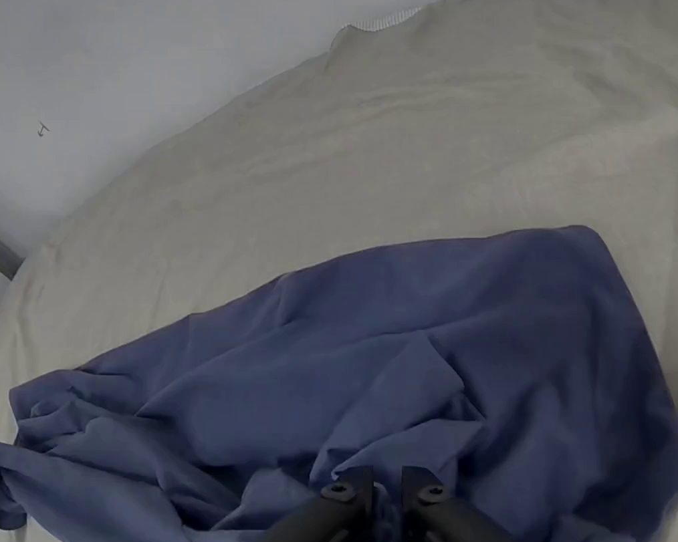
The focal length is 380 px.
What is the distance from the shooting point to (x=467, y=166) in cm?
25.2

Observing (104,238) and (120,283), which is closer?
(120,283)

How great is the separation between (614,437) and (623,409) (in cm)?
1.2

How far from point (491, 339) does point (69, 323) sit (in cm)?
55.2

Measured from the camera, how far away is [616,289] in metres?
0.140

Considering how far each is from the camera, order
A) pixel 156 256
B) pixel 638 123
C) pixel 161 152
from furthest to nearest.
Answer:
1. pixel 161 152
2. pixel 156 256
3. pixel 638 123

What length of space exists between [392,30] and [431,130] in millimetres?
396

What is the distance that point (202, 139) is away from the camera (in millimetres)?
607

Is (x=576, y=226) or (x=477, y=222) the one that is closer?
(x=576, y=226)

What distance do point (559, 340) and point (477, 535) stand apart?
10.3 cm

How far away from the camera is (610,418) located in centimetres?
11.6

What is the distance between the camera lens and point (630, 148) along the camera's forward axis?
0.620ft

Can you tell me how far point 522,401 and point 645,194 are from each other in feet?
0.485

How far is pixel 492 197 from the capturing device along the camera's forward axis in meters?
0.224

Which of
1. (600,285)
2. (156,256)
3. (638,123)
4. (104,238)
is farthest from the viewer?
(104,238)

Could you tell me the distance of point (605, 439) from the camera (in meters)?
0.112

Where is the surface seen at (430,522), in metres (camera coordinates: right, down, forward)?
(0.019, 0.055, 0.069)

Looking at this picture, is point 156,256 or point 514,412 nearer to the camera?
point 514,412

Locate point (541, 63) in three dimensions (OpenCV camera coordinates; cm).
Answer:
(18.4, -20.2, 29.3)

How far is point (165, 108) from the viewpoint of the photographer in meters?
0.820

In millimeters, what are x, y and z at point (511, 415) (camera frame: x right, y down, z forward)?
(65, 55, 127)

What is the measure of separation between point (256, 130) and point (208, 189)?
110mm

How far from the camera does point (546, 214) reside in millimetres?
196
